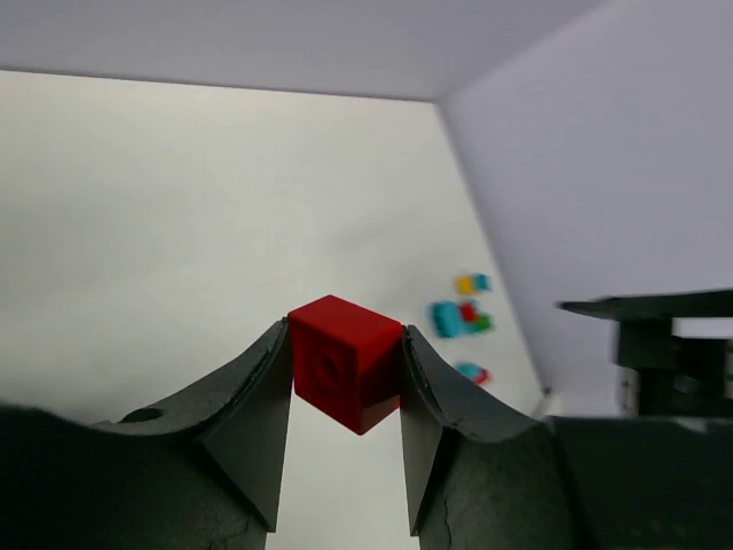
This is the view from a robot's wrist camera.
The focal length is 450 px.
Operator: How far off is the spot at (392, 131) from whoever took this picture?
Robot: approximately 813 mm
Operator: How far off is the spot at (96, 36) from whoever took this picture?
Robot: approximately 385 mm
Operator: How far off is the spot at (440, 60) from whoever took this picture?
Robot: approximately 744 mm
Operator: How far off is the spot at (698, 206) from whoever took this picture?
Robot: approximately 776 mm
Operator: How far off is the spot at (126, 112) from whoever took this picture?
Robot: approximately 449 mm
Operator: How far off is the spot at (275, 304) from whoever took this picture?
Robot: approximately 527 mm
